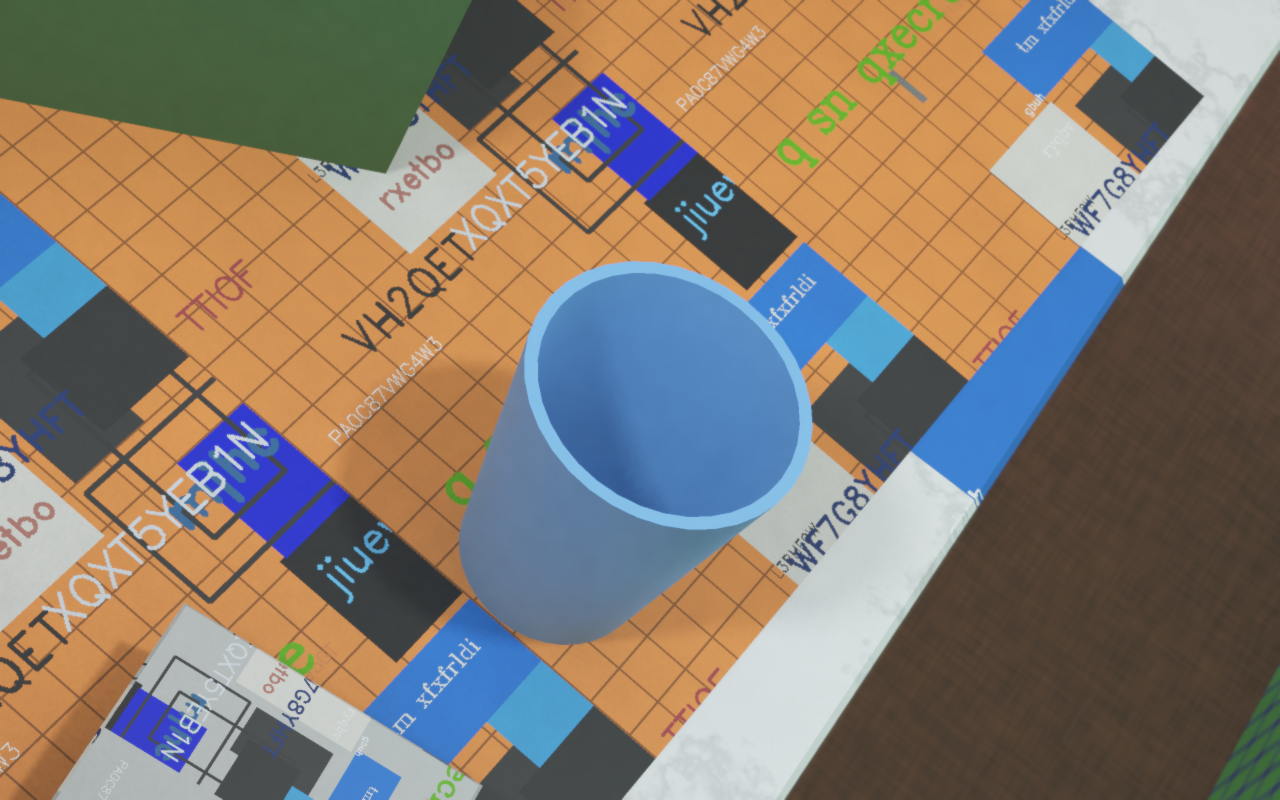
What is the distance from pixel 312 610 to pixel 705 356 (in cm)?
10.7

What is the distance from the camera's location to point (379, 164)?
706mm

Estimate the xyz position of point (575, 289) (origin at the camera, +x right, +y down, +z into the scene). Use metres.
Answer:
(-0.014, -0.024, 0.611)

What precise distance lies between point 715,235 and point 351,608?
0.16 m

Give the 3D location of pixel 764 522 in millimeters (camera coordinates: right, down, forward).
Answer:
(31, 31, 697)

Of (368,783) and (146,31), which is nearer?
(368,783)

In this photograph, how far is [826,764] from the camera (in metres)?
1.73

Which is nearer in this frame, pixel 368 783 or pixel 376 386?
pixel 368 783

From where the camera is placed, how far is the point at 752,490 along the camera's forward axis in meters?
0.62

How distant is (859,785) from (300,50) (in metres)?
1.13

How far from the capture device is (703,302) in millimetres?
628

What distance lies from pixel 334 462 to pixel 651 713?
0.10m

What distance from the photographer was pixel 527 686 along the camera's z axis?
2.133ft

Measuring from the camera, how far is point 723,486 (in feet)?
2.10

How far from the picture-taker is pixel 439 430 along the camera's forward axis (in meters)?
0.68

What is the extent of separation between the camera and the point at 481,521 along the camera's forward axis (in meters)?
0.64

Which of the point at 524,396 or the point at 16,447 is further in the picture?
the point at 16,447

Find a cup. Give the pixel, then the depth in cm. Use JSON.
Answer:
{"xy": [647, 430], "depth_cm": 66.0}
